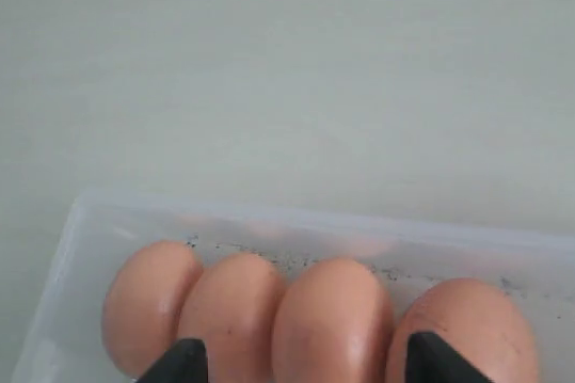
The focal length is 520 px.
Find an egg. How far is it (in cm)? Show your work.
Position in the image: (333, 329)
Edges: (273, 336), (386, 353)
Size in pixels = sqrt((386 - 273)**2 + (353 - 336)**2) = 114 px
Actual size ~ 3.7 cm
Distance = focal length * actual size / size in pixels = 520 * 3.7 / 114 = 16.9 cm
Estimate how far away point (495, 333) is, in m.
0.143
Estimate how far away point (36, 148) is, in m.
0.358
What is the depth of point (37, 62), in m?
0.392
